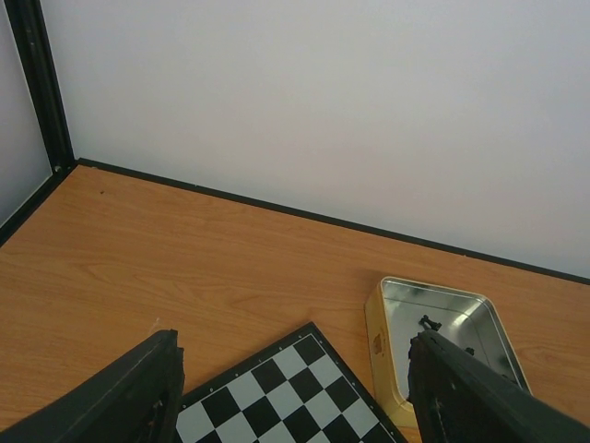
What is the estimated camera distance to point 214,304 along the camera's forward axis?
1.595 ft

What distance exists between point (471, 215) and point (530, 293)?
0.177 metres

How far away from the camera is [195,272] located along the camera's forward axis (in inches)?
20.27

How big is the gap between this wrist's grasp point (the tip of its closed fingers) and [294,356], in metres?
0.370

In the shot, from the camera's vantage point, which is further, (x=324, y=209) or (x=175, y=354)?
(x=324, y=209)

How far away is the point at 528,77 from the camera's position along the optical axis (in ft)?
1.621

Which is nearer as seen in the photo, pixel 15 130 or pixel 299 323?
pixel 299 323

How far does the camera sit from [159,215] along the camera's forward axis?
57.7 centimetres

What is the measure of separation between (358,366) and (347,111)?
0.367 meters

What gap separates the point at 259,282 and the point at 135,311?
17.0 centimetres

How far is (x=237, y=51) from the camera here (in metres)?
0.502

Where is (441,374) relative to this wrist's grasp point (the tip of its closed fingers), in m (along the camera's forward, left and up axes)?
(-0.015, -0.032, 0.001)

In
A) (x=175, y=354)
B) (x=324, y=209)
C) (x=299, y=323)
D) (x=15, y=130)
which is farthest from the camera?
(x=324, y=209)

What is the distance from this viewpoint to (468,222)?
2.244ft

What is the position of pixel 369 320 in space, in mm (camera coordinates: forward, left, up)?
(517, -111, -141)

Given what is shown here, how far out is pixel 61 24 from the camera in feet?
1.628

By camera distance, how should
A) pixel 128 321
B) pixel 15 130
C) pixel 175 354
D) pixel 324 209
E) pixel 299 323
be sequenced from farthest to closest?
pixel 324 209 → pixel 15 130 → pixel 299 323 → pixel 128 321 → pixel 175 354

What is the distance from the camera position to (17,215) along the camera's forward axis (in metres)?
0.545

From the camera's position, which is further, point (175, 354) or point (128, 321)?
point (128, 321)

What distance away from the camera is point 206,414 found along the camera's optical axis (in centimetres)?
37.1

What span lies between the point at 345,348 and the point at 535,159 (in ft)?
1.422

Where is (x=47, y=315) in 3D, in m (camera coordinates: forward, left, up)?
(0.420, 0.288, -0.109)

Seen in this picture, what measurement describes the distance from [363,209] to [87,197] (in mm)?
474

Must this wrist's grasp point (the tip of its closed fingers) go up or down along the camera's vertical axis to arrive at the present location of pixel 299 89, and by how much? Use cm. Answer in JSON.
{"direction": "up", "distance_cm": 23.0}

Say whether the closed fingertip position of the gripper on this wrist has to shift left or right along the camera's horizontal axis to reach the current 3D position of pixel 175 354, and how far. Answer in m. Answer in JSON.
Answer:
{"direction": "left", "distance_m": 0.033}

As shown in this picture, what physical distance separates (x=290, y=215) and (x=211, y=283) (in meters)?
0.207

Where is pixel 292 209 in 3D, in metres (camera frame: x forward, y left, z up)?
(0.683, -0.001, 0.025)
